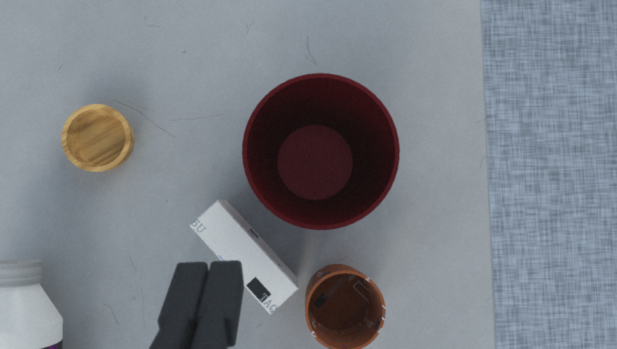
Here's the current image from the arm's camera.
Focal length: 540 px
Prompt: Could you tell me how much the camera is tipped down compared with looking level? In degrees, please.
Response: 86

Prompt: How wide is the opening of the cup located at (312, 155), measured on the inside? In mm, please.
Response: 78

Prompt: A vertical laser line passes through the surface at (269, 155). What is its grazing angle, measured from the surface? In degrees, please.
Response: 20

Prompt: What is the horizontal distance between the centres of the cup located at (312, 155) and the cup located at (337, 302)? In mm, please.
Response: 88

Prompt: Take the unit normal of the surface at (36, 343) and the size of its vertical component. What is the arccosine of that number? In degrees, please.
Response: 54

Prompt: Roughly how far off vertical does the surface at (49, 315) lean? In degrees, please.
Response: 9

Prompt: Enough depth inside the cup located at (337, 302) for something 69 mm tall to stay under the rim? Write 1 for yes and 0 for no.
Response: 0

